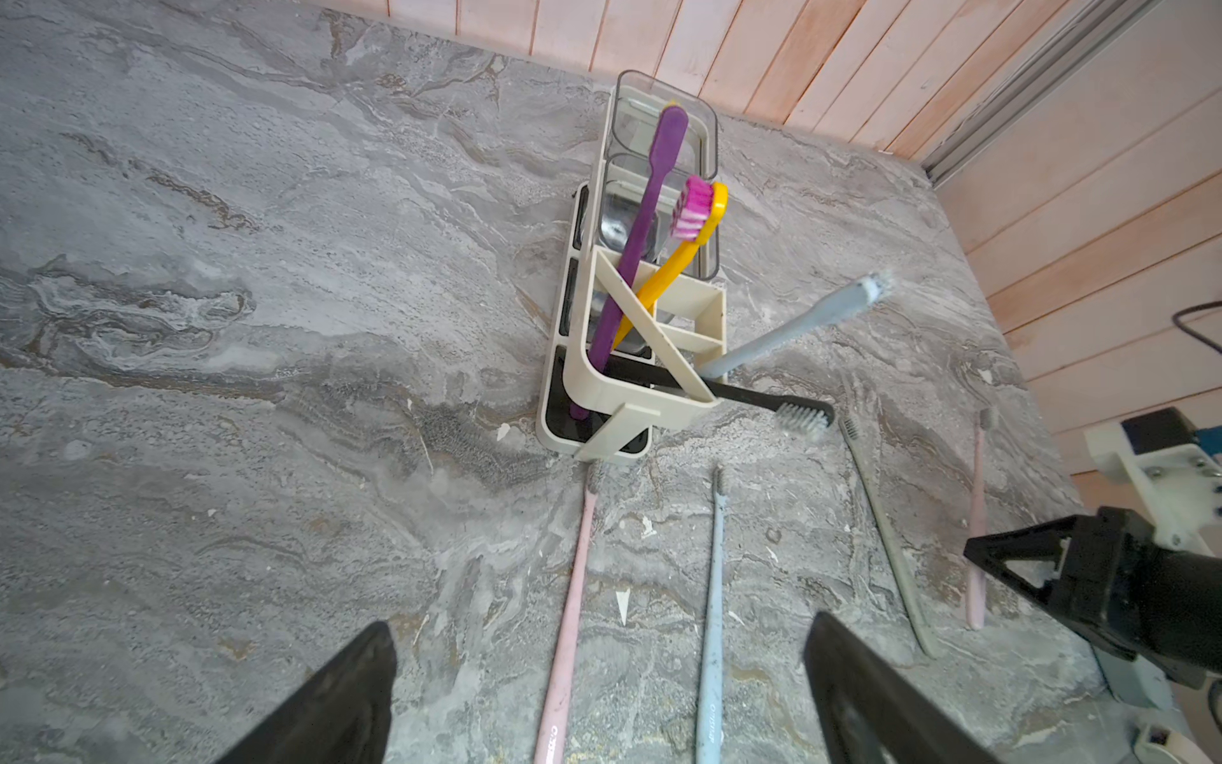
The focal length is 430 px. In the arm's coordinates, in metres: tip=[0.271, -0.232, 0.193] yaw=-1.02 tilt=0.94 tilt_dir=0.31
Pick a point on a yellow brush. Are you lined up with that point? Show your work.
Yellow brush: pixel (666, 271)
Going straight down, the gripper lands at: (503, 614)
Gap right in the image ≈ 0.043 m
Gap up in the image ≈ 0.132 m
Image right, in the arm's axes = (cos(yaw), sin(yaw)) = (cos(-1.02), sin(-1.02)) = (0.523, -0.852)
Image up, in the arm's axes = (-sin(yaw), cos(yaw)) = (0.852, 0.523)
Move = gap right × image right + gap up × image up = 0.043 × (0.523, -0.852) + 0.132 × (0.852, 0.523) = (0.135, 0.032) m
Goal = tip + move = (0.271, -0.232) + (0.135, 0.032) = (0.406, -0.200) m
Length of the move = √(0.135² + 0.032²) = 0.139 m
Lined up (within 0.02 m)? 0.139 ≥ 0.02, so no
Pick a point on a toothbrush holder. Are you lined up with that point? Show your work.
Toothbrush holder: pixel (649, 412)
Going straight down, the gripper lands at: (503, 614)
Gap right in the image ≈ 0.052 m
Gap up in the image ≈ 0.087 m
Image right, in the arm's axes = (cos(yaw), sin(yaw)) = (cos(-1.02), sin(-1.02)) = (0.523, -0.852)
Image up, in the arm's axes = (-sin(yaw), cos(yaw)) = (0.852, 0.523)
Move = gap right × image right + gap up × image up = 0.052 × (0.523, -0.852) + 0.087 × (0.852, 0.523) = (0.101, 0.001) m
Goal = tip + move = (0.271, -0.232) + (0.101, 0.001) = (0.372, -0.231) m
Length of the move = √(0.101² + 0.001²) = 0.101 m
Lined up (within 0.02 m)? 0.101 ≥ 0.02, so no
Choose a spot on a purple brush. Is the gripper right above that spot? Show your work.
Purple brush: pixel (652, 200)
Going straight down, the gripper lands at: (503, 614)
Gap right in the image ≈ 0.036 m
Gap up in the image ≈ 0.168 m
Image right, in the arm's axes = (cos(yaw), sin(yaw)) = (cos(-1.02), sin(-1.02)) = (0.523, -0.852)
Image up, in the arm's axes = (-sin(yaw), cos(yaw)) = (0.852, 0.523)
Move = gap right × image right + gap up × image up = 0.036 × (0.523, -0.852) + 0.168 × (0.852, 0.523) = (0.162, 0.057) m
Goal = tip + move = (0.271, -0.232) + (0.162, 0.057) = (0.433, -0.175) m
Length of the move = √(0.162² + 0.057²) = 0.172 m
Lined up (within 0.02 m)? 0.172 ≥ 0.02, so no
